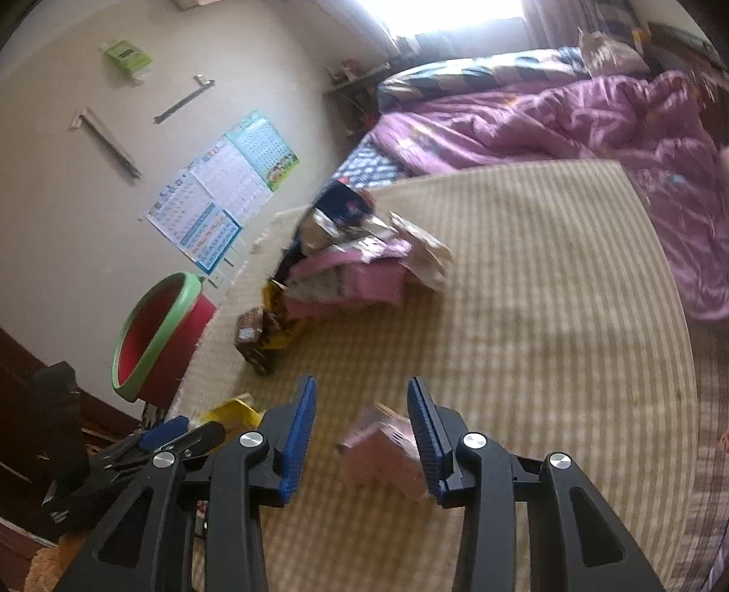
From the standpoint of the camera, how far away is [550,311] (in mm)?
182

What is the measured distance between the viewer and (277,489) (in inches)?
2.42

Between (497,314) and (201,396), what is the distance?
325 mm

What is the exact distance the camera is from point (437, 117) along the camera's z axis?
3.891ft

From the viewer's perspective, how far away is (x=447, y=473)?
0.069 meters

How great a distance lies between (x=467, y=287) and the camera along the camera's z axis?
0.230 meters

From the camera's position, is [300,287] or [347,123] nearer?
[300,287]

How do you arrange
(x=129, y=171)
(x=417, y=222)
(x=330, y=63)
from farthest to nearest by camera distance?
(x=330, y=63) → (x=129, y=171) → (x=417, y=222)

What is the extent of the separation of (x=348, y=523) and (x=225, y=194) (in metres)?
1.920

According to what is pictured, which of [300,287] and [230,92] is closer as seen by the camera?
[300,287]

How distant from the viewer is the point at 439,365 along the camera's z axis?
20.1 cm

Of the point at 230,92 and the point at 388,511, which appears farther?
the point at 230,92

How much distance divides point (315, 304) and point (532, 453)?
19.8 centimetres

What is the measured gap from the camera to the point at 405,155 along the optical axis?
1.107 metres

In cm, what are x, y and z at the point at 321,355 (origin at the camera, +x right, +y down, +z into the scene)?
(-3.8, 5.3, 25.7)

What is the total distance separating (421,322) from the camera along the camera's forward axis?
23.1 centimetres

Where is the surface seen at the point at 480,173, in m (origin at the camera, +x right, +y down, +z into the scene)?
(0.137, -0.147, 0.313)

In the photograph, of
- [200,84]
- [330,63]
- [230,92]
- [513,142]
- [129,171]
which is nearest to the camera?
[513,142]

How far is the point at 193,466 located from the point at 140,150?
1835 mm

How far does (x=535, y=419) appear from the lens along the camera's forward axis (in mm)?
147

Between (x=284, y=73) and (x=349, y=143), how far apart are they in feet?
3.197

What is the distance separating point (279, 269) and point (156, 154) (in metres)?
1.659

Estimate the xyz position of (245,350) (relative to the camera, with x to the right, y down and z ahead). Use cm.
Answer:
(-10.9, 4.9, 25.3)
